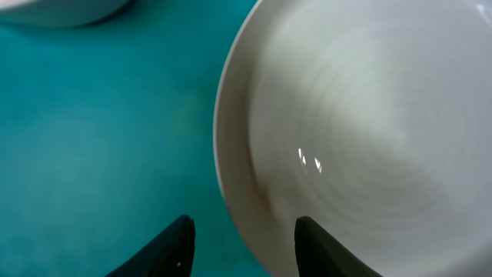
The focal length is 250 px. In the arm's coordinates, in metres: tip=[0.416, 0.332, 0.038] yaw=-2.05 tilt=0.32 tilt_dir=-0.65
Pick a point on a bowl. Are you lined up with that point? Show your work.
Bowl: at (352, 127)
Going straight down, the gripper lands at: (240, 203)
Error right in the picture: about 0.059 m
Error up in the picture: about 0.036 m
Picture right, in the arm's axes = (cos(yaw), sin(yaw)) = (cos(-2.05), sin(-2.05)) = (-0.461, -0.887)
Picture up, in the arm's axes = (-sin(yaw), cos(yaw)) = (0.887, -0.461)
Move = error right * picture right + error up * picture up = 0.059 * (-0.461, -0.887) + 0.036 * (0.887, -0.461) = (0.005, -0.069) m
New position = tip + move = (0.416, 0.332) + (0.005, -0.069) = (0.421, 0.263) m
Length of the move = sqrt(0.005^2 + (-0.069)^2) = 0.069 m
Lined up (within 0.02 m)? 0.069 >= 0.02, so no
